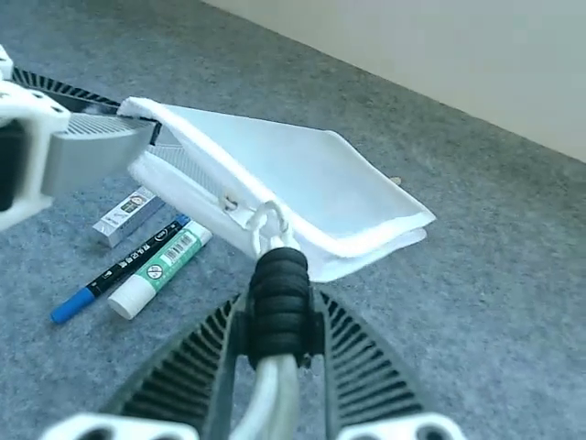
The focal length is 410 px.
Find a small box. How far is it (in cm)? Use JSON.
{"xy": [128, 214], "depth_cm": 30.7}
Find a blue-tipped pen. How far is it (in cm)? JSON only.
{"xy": [114, 273], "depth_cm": 27.5}
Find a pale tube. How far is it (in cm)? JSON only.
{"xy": [160, 266], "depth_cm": 27.6}
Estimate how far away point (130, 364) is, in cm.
24.4
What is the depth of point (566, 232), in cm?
36.8
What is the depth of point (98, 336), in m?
0.254
